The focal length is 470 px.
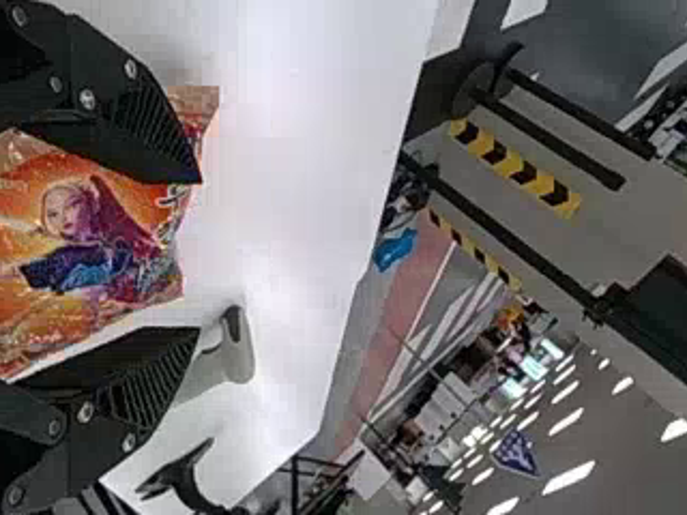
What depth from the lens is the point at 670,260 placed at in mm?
1419

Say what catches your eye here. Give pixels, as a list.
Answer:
- bag [69, 247]

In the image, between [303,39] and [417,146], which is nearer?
[303,39]

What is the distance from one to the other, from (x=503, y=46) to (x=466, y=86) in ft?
1.08

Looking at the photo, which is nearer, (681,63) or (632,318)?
(632,318)

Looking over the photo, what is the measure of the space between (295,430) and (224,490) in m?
0.28

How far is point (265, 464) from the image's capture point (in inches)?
63.75

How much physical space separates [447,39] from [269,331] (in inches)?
66.22

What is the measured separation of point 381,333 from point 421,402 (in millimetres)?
6753

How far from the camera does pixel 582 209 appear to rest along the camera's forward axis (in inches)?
89.45

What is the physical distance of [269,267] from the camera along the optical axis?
0.63 meters

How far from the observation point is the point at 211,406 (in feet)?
2.95

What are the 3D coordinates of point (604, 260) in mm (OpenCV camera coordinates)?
(1269, 15, 2244)

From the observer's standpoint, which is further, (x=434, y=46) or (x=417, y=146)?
(x=417, y=146)

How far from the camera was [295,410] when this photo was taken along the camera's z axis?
1.36 meters

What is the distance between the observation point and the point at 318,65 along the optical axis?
431 millimetres

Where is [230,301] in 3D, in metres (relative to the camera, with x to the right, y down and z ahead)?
(-0.150, 0.059, 0.623)

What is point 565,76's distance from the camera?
3.40 meters
